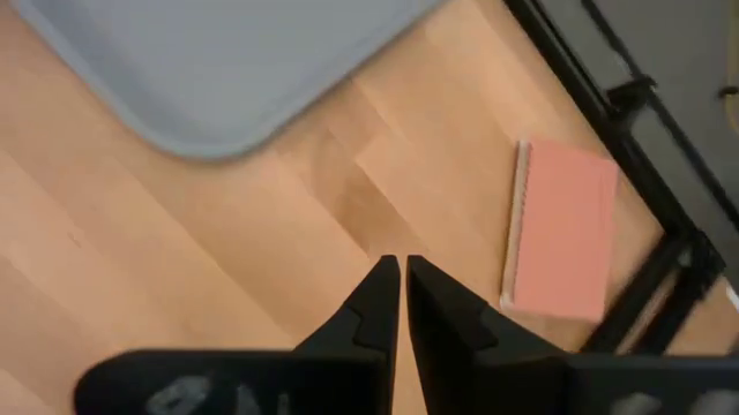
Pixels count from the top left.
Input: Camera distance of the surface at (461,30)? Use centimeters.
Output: 36.7 cm
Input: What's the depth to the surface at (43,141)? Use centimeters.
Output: 25.9 cm
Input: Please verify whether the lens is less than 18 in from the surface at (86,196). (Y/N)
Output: Y
